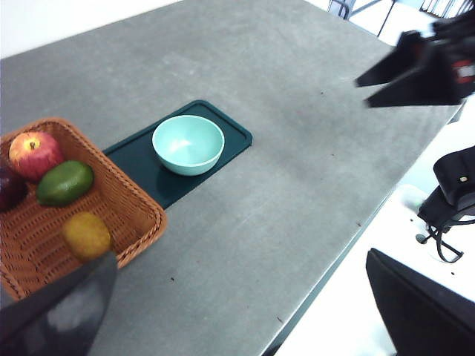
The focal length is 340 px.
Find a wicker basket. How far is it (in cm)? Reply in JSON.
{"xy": [37, 257], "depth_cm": 46.2}
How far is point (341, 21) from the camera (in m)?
1.048
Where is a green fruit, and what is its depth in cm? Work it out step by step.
Location: (70, 179)
Opposite edges: (54, 168), (74, 200)
Size in the image = √((74 − 54)² + (200 − 168)²) = 38 px
Real size ≈ 5.4 cm
Distance = focal length × real size / size in the image = 340 × 5.4 / 38 = 48.3 cm
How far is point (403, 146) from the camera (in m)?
0.723
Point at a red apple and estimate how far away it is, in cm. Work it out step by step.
Location: (35, 151)
Opposite edges: (19, 134), (48, 170)
Size in the image = √((48 − 19)² + (170 − 134)²) = 46 px
Real size ≈ 6.8 cm
Distance = focal length × real size / size in the image = 340 × 6.8 / 46 = 50.3 cm
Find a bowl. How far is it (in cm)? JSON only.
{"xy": [187, 141], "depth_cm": 63.1}
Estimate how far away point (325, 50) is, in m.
0.933
